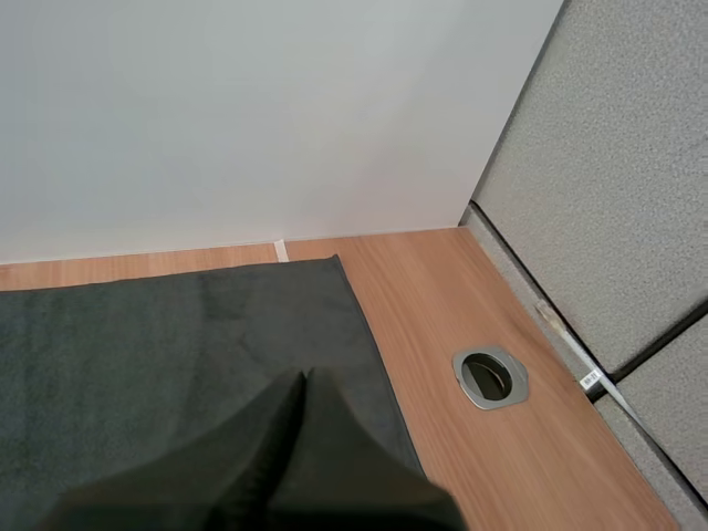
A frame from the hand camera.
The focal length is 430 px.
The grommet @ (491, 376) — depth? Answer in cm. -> 50.9 centimetres
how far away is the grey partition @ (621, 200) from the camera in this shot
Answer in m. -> 0.469 metres
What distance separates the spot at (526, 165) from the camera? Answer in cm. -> 58.1 centimetres
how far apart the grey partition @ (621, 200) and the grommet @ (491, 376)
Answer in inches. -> 9.6 inches
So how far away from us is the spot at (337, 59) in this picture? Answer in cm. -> 42.2 centimetres
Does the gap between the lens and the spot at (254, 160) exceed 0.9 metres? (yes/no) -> no
